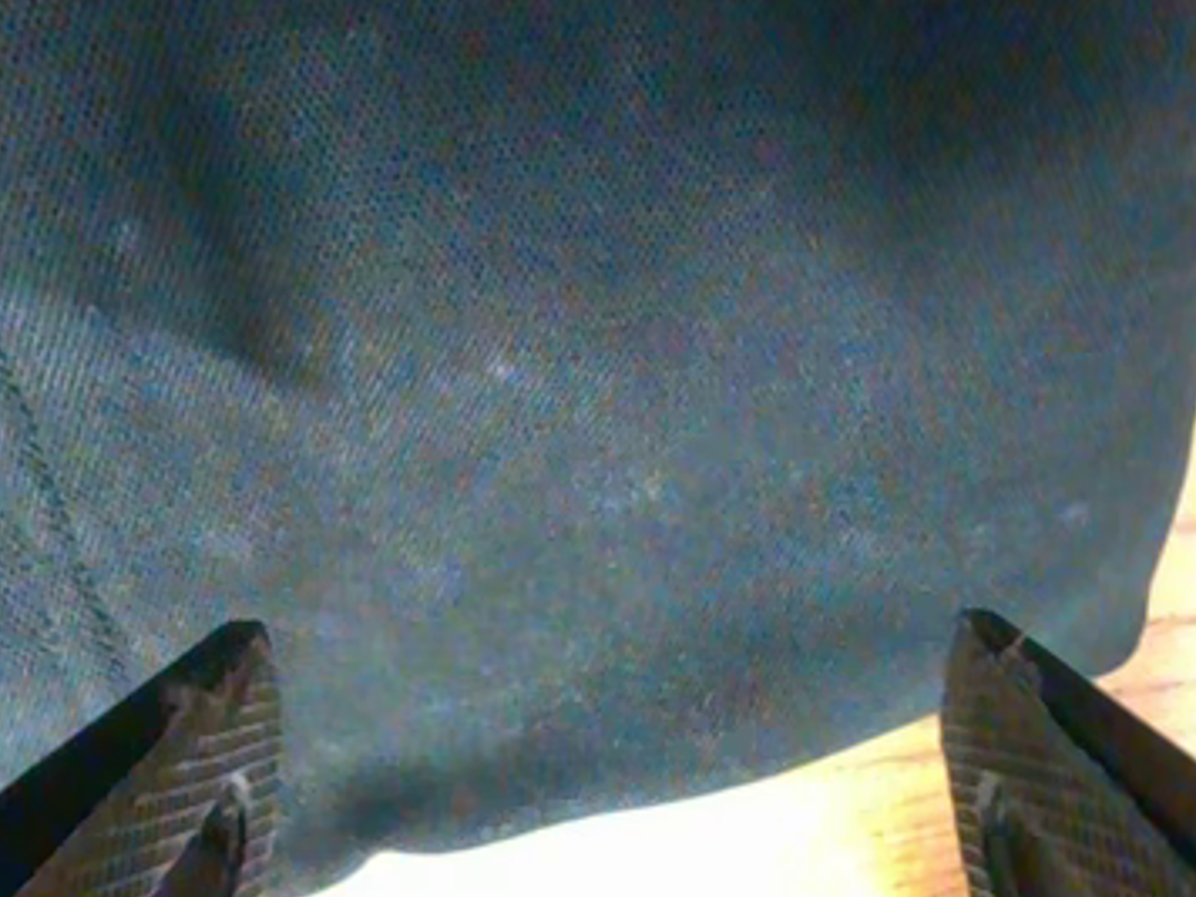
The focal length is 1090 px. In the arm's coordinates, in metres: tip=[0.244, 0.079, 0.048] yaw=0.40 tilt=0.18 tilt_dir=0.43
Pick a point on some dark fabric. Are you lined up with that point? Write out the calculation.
Dark fabric: pixel (545, 213)
Spot straight below the gripper: (534, 409)
Error right in the picture ≈ 0.002 m
Error up in the picture ≈ 0.027 m
Picture right, in the arm's axes = (cos(yaw), sin(yaw)) = (cos(0.40), sin(0.40)) = (0.921, 0.389)
Picture up, in the arm's axes = (-sin(yaw), cos(yaw)) = (-0.389, 0.921)
Move = error right × picture right + error up × picture up = 0.002 × (0.921, 0.389) + 0.027 × (-0.389, 0.921) = (-0.009, 0.026) m
Goal = tip + move = (0.244, 0.079) + (-0.009, 0.026) = (0.235, 0.105) m
Distance to move = √((-0.009)² + 0.026²) = 0.028 m
Lined up (within 0.02 m)? 0.028 ≥ 0.02, so no
